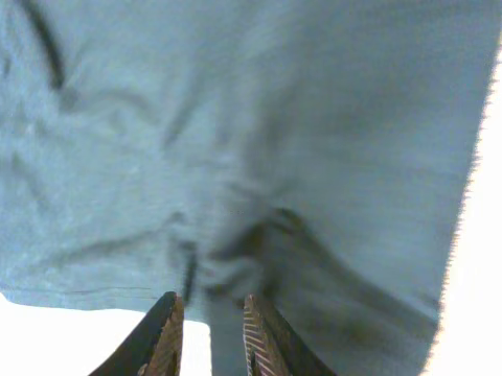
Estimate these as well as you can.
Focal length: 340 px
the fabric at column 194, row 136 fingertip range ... 13.4 cm
